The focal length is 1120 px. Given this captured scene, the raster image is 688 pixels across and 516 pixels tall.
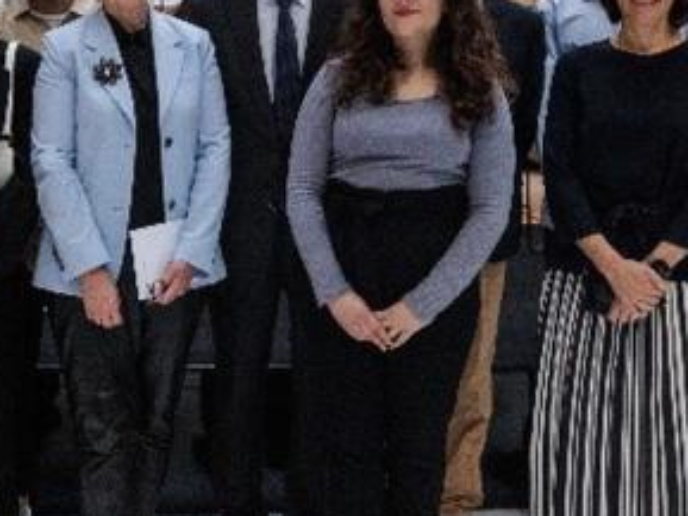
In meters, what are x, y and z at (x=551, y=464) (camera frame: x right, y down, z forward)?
(0.47, 0.48, 2.80)

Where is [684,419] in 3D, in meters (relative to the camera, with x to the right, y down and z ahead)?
(0.75, 0.35, 2.69)

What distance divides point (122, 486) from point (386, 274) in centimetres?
73

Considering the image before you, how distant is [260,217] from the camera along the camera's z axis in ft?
8.61

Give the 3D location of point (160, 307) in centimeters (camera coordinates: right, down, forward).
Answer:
(-40, 11, 243)

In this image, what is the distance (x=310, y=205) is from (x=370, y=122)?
220mm

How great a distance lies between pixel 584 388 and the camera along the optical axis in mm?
2726

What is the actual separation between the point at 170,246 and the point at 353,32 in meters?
0.61

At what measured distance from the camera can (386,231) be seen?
2.41m

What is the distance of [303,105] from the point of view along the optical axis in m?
2.45

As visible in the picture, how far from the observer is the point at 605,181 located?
2615mm

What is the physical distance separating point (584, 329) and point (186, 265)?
953mm

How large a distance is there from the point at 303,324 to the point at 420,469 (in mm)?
398

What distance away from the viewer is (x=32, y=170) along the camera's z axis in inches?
91.6

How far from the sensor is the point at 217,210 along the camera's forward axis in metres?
2.45

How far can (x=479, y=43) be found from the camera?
2.40 meters

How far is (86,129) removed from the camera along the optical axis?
2.32m

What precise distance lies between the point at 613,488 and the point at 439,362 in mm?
568
